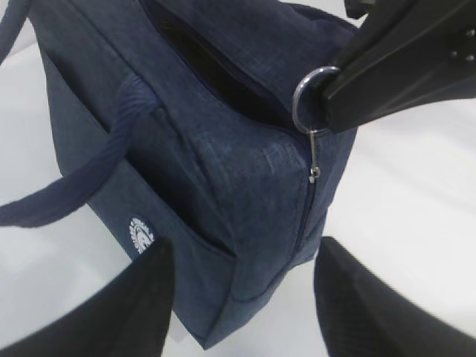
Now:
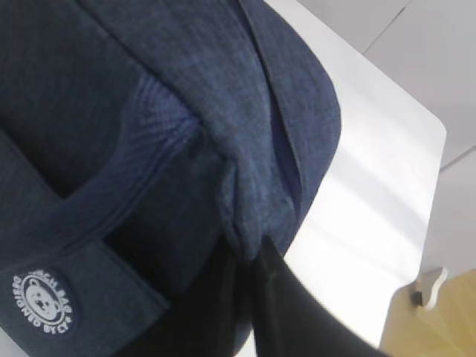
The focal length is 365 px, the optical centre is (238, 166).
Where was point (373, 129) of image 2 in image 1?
out of view
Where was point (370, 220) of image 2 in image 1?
out of view
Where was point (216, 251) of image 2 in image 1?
on the gripper
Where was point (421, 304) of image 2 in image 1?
out of view
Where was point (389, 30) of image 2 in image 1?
out of view
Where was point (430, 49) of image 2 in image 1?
out of view
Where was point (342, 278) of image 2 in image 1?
[463, 248]
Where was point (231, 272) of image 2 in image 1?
on the gripper
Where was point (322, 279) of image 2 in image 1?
[439, 250]
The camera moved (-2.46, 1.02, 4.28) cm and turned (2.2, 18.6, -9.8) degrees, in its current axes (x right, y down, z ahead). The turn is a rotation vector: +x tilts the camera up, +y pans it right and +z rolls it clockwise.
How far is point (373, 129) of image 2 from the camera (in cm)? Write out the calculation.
Match in image 1: out of view, so can't triangulate
Estimated depth ≈ 53.3 cm
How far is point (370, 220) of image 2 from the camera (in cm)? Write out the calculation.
Match in image 1: out of view, so can't triangulate
Estimated depth ≈ 41.3 cm
